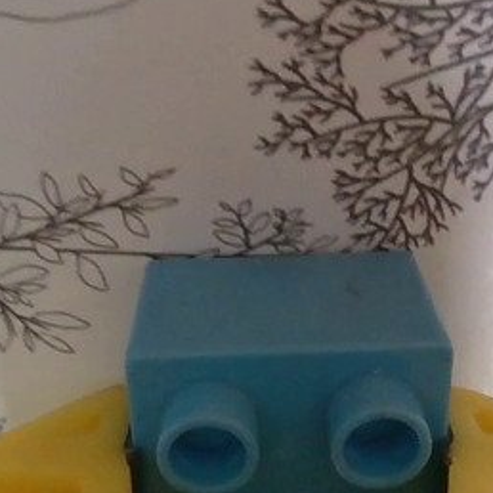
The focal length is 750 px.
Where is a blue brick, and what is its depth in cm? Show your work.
Location: (260, 358)
Edges: (130, 434), (448, 434)
Span in pixels = 448 − 130 = 318 px
Real span ≈ 3.3 cm
Distance from the camera = focal length × real span / span in pixels = 750 × 3.3 / 318 = 7.8 cm
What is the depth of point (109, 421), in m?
0.08
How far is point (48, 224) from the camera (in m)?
0.09
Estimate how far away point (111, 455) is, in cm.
7.5
